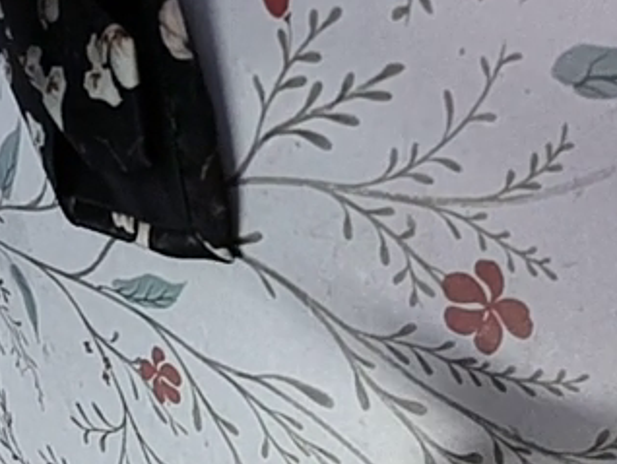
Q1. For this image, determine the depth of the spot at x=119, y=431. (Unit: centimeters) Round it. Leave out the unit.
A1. 18

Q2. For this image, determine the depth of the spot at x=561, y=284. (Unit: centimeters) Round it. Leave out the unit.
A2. 9

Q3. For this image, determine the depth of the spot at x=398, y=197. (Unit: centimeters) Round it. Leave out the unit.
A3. 10

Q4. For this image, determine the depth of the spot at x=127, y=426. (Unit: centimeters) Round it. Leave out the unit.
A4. 17

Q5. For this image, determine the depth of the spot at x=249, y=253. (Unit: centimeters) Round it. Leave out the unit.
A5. 13

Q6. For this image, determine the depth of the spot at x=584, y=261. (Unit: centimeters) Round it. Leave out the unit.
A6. 8

